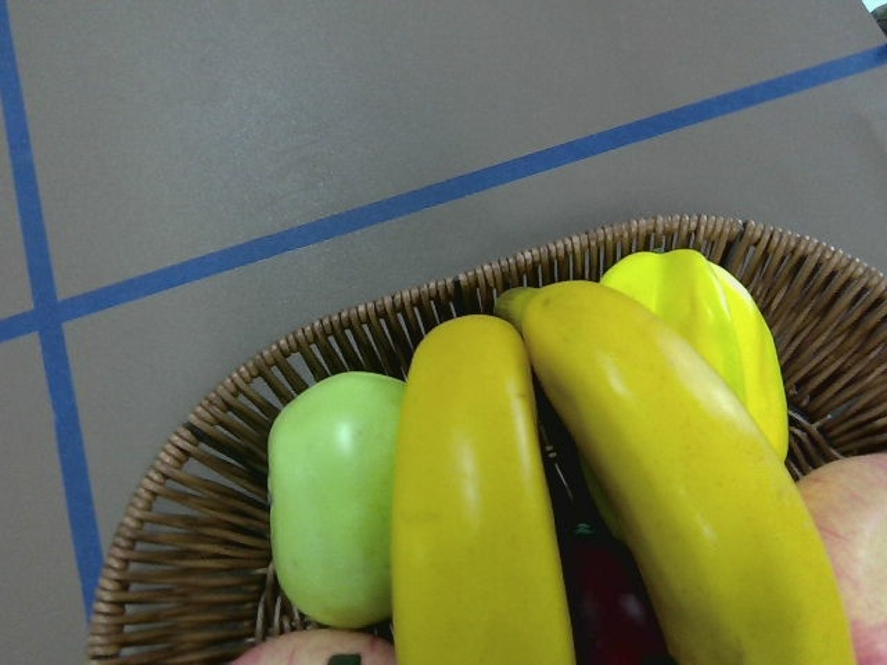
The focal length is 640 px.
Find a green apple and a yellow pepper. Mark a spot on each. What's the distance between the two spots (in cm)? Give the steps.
Green apple: pixel (334, 485), depth: about 18.0 cm
Yellow pepper: pixel (707, 319), depth: about 19.3 cm
Offset in the image plane: about 12.0 cm
Depth offset = 19.3 - 18.0 = 1.3 cm
Total distance = sqrt(offset in the image plane^2 + depth offset^2) = sqrt(12.0^2 + 1.3^2) = 12.1 cm
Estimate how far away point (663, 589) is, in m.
0.15
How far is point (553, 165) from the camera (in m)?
0.28
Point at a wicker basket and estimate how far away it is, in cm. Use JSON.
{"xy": [209, 459], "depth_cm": 22.1}
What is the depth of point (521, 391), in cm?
16.2
